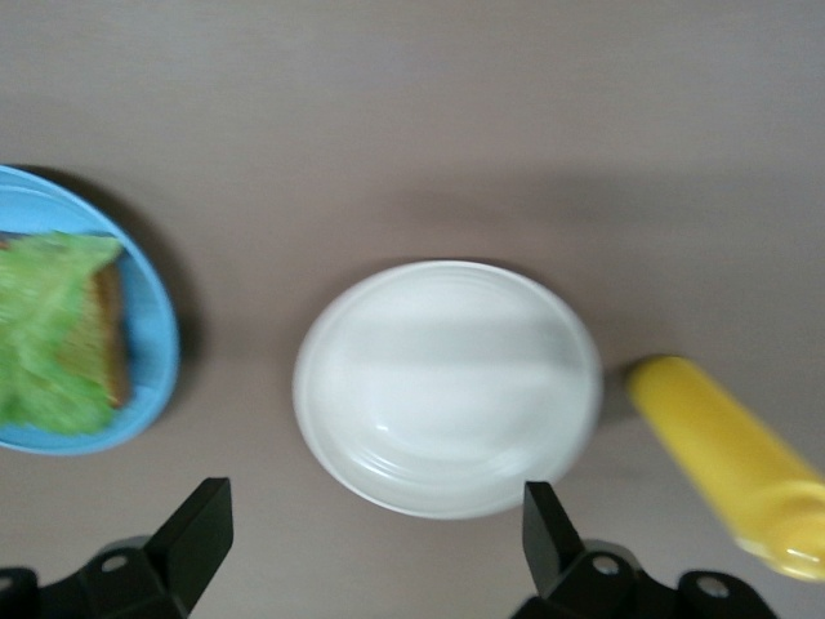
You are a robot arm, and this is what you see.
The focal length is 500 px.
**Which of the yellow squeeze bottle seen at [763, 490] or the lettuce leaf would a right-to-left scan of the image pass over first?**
the yellow squeeze bottle

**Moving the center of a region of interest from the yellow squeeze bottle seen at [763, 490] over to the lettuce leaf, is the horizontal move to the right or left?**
left

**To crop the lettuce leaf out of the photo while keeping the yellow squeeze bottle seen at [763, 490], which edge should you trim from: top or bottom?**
top

